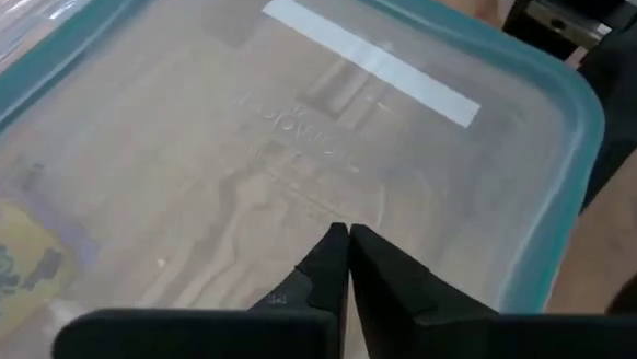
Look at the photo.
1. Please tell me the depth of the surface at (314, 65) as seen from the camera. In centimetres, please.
About 17.2 cm.
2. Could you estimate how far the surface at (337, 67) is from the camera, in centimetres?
About 17.2 cm.
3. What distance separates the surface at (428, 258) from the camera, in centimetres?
About 14.4 cm.
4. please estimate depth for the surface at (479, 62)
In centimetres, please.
About 17.9 cm.
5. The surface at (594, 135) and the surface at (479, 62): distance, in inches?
About 2.4 in.
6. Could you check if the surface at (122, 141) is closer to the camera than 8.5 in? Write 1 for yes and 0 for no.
1
